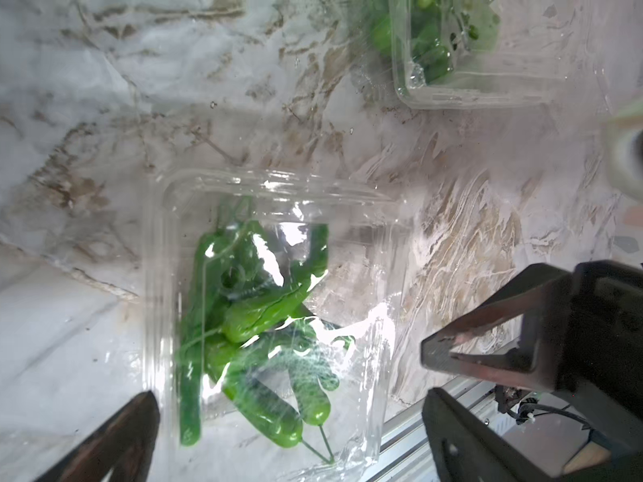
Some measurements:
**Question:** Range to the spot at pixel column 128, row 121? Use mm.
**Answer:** About 133 mm

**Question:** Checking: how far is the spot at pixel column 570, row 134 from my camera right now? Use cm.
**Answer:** About 40.3 cm

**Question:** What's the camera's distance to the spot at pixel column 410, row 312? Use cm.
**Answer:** About 27.7 cm

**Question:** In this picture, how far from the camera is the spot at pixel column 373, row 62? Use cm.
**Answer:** About 21.4 cm

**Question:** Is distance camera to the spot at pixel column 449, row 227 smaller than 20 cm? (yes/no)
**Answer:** No

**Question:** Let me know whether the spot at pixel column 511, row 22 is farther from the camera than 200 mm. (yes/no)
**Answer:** Yes

